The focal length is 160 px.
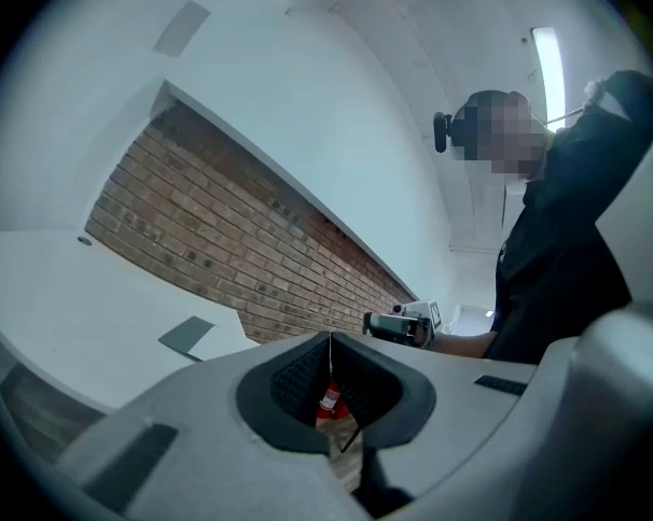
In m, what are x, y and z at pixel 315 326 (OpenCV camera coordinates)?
(-0.077, 0.451, 1.069)

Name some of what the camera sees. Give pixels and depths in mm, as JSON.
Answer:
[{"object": "notebook", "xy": [189, 332], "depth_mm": 360}]

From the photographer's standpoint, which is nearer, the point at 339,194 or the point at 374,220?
the point at 339,194

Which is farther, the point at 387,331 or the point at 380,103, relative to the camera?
the point at 380,103

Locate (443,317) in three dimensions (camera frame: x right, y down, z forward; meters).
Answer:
(2.733, 1.360, 3.268)

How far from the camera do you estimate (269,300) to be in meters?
0.852

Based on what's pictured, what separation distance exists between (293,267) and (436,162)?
232.1 centimetres

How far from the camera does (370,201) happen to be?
1.036m

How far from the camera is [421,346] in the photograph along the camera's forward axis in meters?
0.261

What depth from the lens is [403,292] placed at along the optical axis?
186.8 cm

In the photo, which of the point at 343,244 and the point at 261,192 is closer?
the point at 261,192

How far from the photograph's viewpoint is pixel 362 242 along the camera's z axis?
3.516ft

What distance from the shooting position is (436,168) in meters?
1.825

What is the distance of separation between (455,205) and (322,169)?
8.518ft

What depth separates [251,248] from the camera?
2.486ft

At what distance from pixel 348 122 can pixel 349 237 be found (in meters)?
0.781

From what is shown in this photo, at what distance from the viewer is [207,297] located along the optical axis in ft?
2.135

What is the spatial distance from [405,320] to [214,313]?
66.8 centimetres
